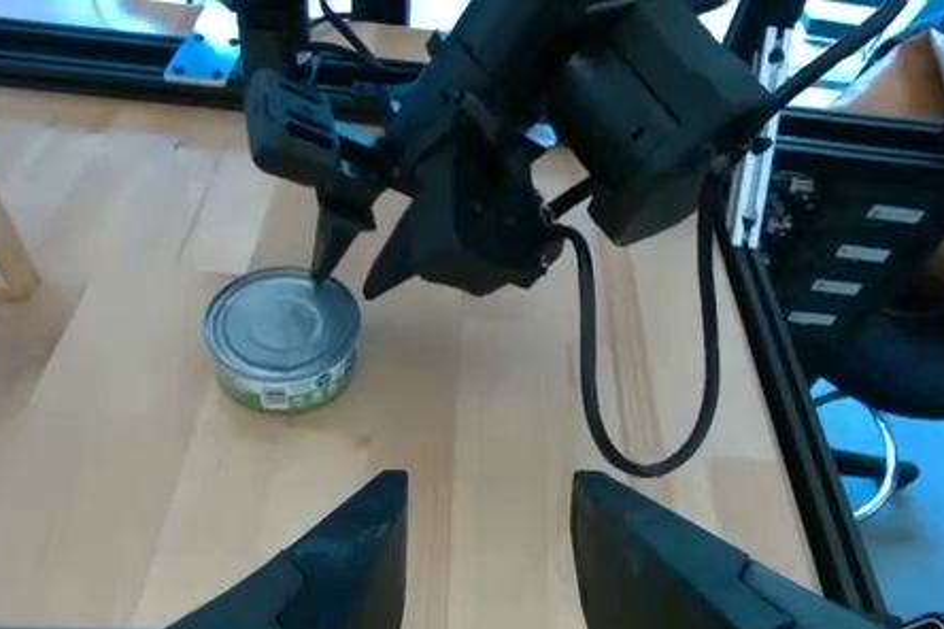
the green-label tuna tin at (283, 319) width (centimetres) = 8
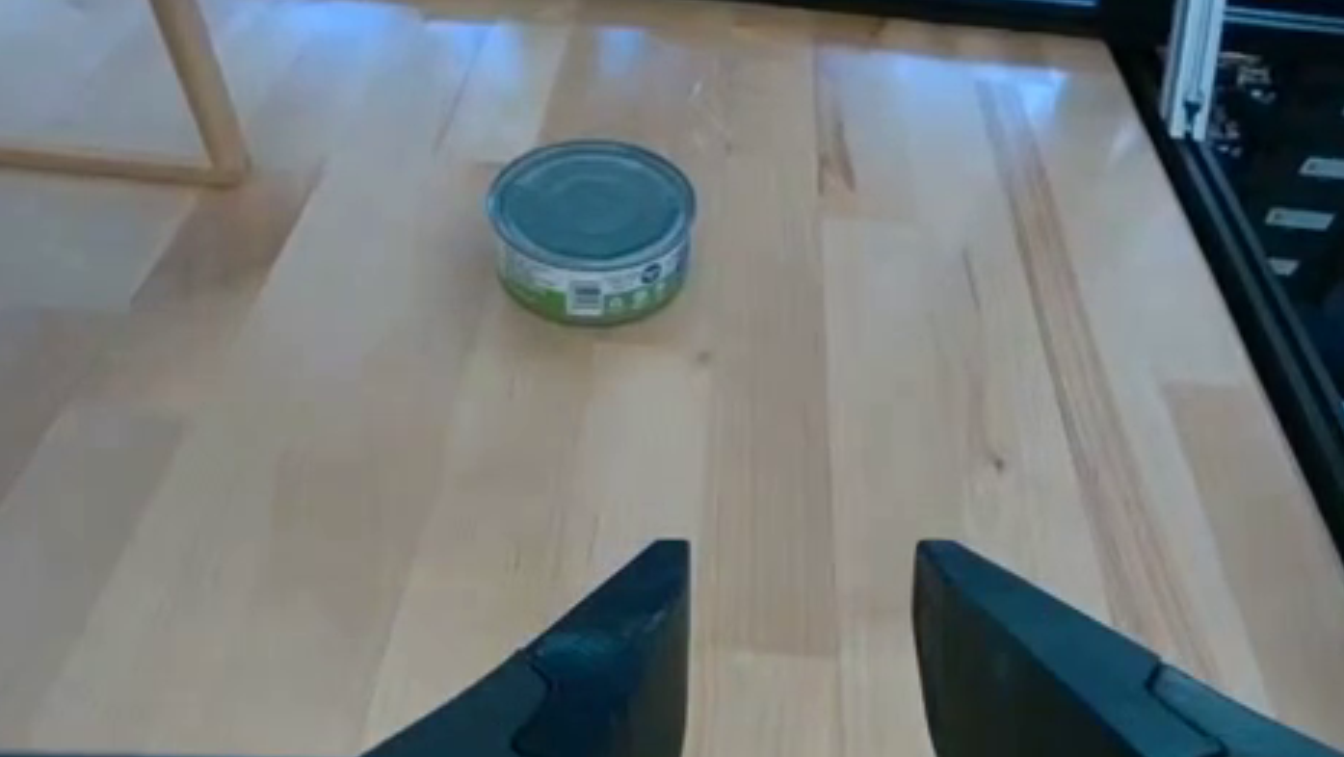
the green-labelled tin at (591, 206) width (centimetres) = 8
